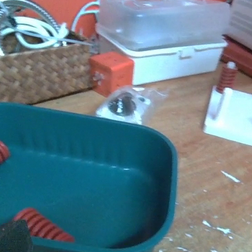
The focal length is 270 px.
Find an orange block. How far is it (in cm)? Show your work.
Position in the image: (112, 72)
Opposite edges: (91, 77), (134, 69)
Apparent size = sqrt((134 - 91)^2 + (77 - 69)^2) = 44 px
True size: about 7.8 cm
Distance from the camera = focal length * true size / apparent size = 270 * 7.8 / 44 = 47.9 cm
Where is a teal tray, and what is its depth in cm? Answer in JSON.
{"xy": [172, 163], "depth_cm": 27.0}
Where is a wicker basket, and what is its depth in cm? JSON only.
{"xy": [8, 72], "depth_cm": 36.9}
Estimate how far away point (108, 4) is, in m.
0.507
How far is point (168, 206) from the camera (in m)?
0.228
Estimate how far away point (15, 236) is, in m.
0.086
